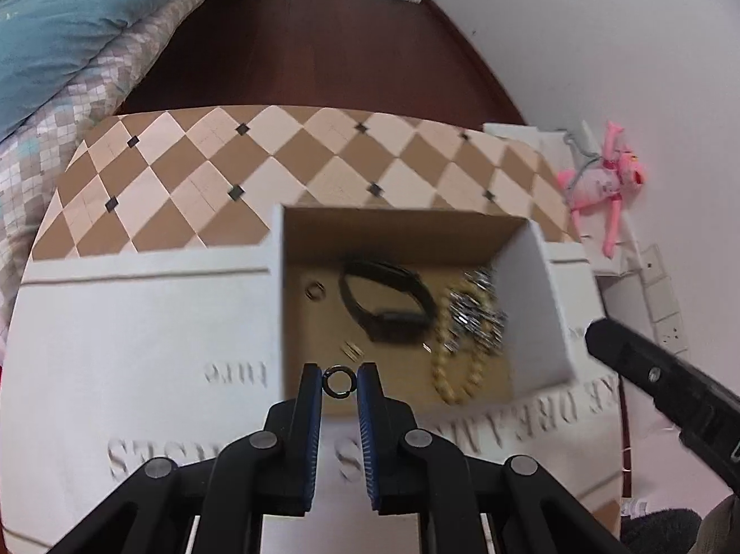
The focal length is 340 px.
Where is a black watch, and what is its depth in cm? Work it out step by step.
Position in the image: (388, 326)
Edge pixels: (341, 299), (435, 305)
Size in the image = sqrt((435 - 341)^2 + (305 - 299)^2) = 94 px
True size: about 6.6 cm
Distance = focal length * true size / size in the image = 340 * 6.6 / 94 = 23.9 cm
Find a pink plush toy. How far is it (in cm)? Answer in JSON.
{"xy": [615, 174], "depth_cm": 58.4}
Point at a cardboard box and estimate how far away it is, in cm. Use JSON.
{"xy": [438, 243], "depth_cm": 24.0}
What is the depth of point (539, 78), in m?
0.880
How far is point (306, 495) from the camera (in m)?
0.068
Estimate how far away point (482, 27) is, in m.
1.146
